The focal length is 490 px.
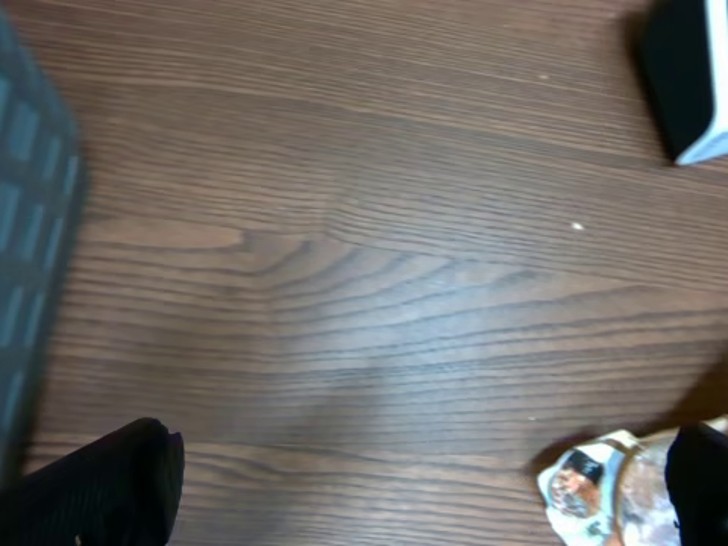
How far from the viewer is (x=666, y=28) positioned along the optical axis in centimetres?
30.9

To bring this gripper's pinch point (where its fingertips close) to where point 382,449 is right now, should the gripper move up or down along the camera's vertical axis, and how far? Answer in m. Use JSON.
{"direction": "down", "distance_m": 0.070}

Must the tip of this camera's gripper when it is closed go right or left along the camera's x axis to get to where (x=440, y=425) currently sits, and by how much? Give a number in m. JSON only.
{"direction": "right", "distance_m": 0.039}

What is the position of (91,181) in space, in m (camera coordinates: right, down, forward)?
(-0.159, -0.054, 0.303)

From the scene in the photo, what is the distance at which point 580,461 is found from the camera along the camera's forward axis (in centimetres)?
28.5

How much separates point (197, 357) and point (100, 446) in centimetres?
21.4

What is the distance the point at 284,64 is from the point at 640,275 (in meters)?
0.279

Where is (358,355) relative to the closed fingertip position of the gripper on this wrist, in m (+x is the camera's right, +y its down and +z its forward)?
(-0.010, 0.016, 0.203)

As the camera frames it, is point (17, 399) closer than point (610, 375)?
Yes

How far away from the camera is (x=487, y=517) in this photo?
0.287 metres

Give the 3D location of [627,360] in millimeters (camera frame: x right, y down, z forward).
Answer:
(175, 58, 312)

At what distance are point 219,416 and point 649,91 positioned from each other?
0.372 meters

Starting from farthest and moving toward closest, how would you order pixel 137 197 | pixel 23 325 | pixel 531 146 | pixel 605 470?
pixel 531 146
pixel 137 197
pixel 605 470
pixel 23 325

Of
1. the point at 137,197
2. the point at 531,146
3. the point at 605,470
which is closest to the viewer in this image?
the point at 605,470

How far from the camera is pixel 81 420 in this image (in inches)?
10.99

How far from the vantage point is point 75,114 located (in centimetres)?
30.9

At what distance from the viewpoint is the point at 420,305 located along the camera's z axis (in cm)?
30.6

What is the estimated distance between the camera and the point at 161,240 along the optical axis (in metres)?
0.300

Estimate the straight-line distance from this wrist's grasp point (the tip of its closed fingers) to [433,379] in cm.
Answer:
21.0

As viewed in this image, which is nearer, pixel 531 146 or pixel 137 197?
pixel 137 197

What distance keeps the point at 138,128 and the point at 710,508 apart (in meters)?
0.330

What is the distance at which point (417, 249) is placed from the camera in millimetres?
312

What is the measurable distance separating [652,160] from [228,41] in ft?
1.000

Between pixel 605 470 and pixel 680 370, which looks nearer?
pixel 605 470

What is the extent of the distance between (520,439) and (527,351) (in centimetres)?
5.4

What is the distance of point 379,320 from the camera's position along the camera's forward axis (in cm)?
30.2

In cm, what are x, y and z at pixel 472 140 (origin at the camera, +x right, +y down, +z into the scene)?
(7.4, -9.0, 32.9)
